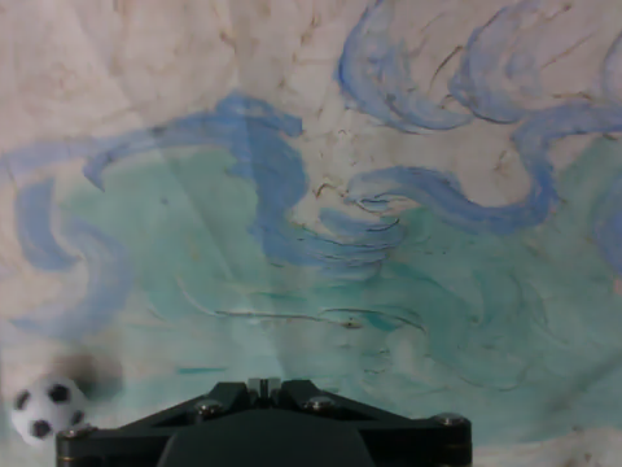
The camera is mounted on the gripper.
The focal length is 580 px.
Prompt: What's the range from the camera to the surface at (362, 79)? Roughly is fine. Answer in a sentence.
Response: The distance from the camera to the surface at (362, 79) is 29 cm.

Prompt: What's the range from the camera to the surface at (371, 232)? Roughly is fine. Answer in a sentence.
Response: The distance from the camera to the surface at (371, 232) is 31 cm.

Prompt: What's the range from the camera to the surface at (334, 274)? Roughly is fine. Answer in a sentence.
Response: The distance from the camera to the surface at (334, 274) is 31 cm.

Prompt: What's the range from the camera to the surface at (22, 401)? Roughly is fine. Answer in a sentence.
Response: The distance from the camera to the surface at (22, 401) is 29 cm.

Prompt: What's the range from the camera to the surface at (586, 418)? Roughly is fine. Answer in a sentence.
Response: The distance from the camera to the surface at (586, 418) is 34 cm.

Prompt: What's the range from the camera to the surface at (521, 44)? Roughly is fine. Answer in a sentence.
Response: The distance from the camera to the surface at (521, 44) is 30 cm.

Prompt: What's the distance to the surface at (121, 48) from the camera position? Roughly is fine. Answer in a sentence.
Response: The surface at (121, 48) appears at a camera distance of 28 cm.

